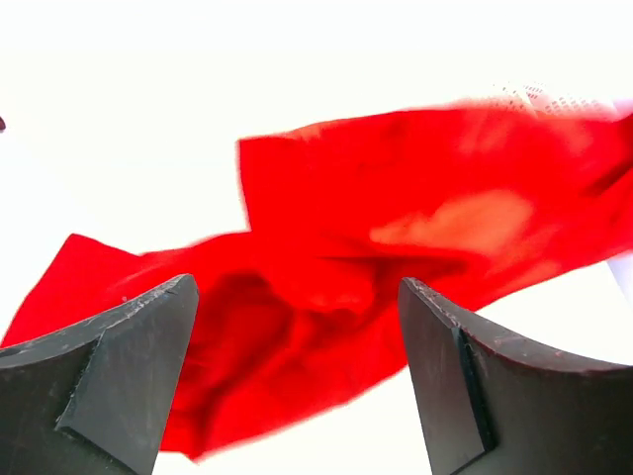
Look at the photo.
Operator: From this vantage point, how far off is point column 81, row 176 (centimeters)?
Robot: 38.2 centimeters
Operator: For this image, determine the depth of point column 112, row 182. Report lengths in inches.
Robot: 15.4 inches
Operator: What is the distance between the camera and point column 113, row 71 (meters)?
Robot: 0.448 meters
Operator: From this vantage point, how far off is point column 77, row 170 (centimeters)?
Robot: 38.3 centimeters
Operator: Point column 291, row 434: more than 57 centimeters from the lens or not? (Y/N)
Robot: N
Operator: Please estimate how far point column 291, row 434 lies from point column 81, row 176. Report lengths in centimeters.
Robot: 32.1 centimeters
